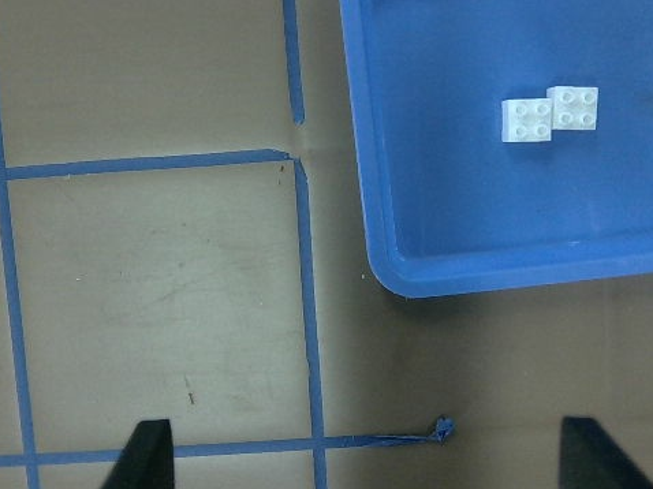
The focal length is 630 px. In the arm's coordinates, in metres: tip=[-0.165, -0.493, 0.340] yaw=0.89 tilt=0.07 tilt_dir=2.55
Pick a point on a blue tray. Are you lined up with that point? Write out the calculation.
Blue tray: at (467, 21)
Where the gripper would land: (342, 249)
Offset right in the image ~ 0.100 m
Offset up in the image ~ 0.177 m
Image right, in the arm's axes = (cos(yaw), sin(yaw)) = (cos(0.89), sin(0.89)) = (0.629, 0.777)
Image up, in the arm's axes = (-sin(yaw), cos(yaw)) = (-0.777, 0.629)
Move = offset right * image right + offset up * image up = 0.100 * (0.629, 0.777) + 0.177 * (-0.777, 0.629) = (-0.075, 0.189) m
Target = tip + move = (-0.165, -0.493) + (-0.075, 0.189) = (-0.240, -0.304) m
Length of the move = sqrt((-0.075)**2 + 0.189**2) = 0.203 m
Lined up (within 0.02 m)? 0.203 >= 0.02, so no
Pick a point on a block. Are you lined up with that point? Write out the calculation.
Block: at (525, 116)
Where the gripper would land: (342, 249)
Offset right in the image ~ 0.139 m
Offset up in the image ~ 0.102 m
Image right, in the arm's axes = (cos(yaw), sin(yaw)) = (cos(0.89), sin(0.89)) = (0.629, 0.777)
Image up, in the arm's axes = (-sin(yaw), cos(yaw)) = (-0.777, 0.629)
Move = offset right * image right + offset up * image up = 0.139 * (0.629, 0.777) + 0.102 * (-0.777, 0.629) = (0.008, 0.172) m
Target = tip + move = (-0.165, -0.493) + (0.008, 0.172) = (-0.157, -0.321) m
Length of the move = sqrt(0.008**2 + 0.172**2) = 0.172 m
Lined up (within 0.02 m)? 0.172 >= 0.02, so no
